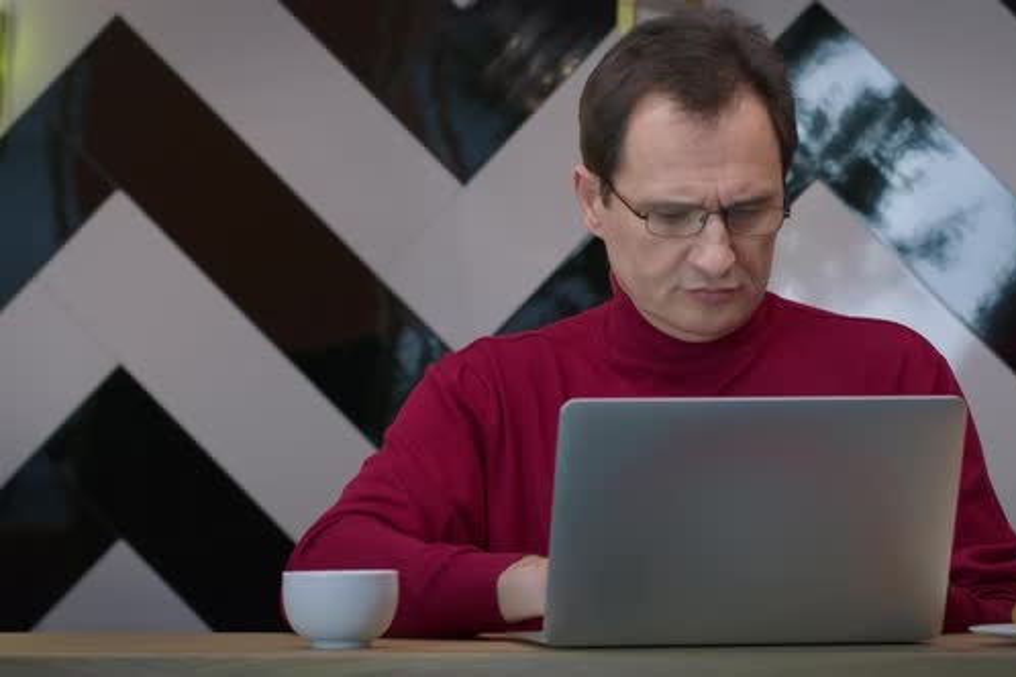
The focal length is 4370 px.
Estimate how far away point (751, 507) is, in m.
2.964
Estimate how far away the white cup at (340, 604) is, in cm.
303.6
